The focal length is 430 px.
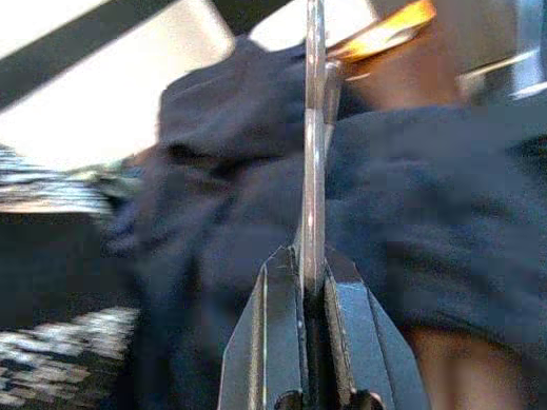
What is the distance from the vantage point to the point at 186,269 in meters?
0.219

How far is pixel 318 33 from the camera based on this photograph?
10.7cm

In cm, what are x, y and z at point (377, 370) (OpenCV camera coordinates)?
(1.6, 2.6, 6.8)

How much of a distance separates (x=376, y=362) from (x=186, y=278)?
6.19 inches

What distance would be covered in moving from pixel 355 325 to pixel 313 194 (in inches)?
1.20

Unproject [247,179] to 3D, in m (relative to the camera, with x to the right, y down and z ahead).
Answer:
(-0.014, -0.014, 0.241)

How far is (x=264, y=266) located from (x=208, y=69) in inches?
8.98

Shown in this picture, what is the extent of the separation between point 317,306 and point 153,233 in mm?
181

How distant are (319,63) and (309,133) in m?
0.019

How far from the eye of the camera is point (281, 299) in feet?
0.266

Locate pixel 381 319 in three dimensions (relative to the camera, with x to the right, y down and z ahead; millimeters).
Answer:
(19, 21, 78)

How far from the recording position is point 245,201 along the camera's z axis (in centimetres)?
23.1

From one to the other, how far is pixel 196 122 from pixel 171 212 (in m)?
0.060

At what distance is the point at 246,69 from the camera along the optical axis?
0.270 metres

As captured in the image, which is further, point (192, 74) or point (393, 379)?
point (192, 74)

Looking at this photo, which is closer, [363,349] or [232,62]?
[363,349]

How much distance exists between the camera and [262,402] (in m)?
0.063

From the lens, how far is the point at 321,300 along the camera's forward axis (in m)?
0.086

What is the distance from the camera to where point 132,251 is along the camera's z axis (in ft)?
0.795

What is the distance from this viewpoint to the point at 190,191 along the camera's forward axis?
25.5 cm

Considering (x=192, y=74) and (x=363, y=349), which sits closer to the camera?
(x=363, y=349)
